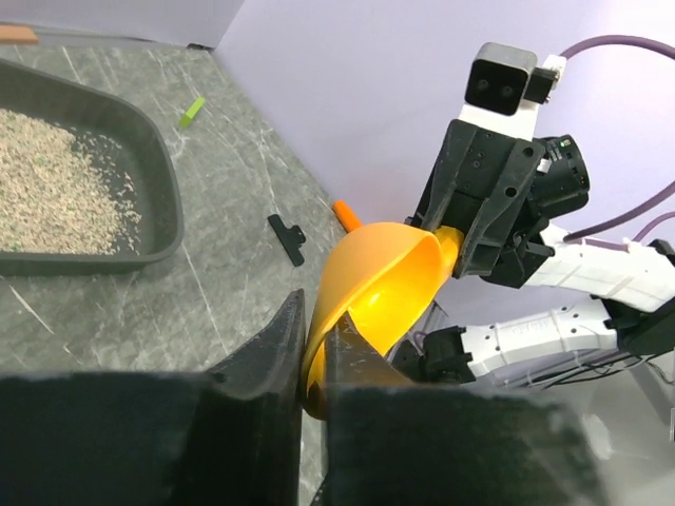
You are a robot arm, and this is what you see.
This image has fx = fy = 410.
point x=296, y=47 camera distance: 84.1 cm
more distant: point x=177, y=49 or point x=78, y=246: point x=177, y=49
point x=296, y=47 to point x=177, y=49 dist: 23.6 cm
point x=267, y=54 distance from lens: 87.2 cm
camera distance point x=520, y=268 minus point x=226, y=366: 33.5 cm
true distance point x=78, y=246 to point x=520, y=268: 48.0 cm
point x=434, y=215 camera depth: 27.6 cm
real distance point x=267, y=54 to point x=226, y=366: 91.5 cm
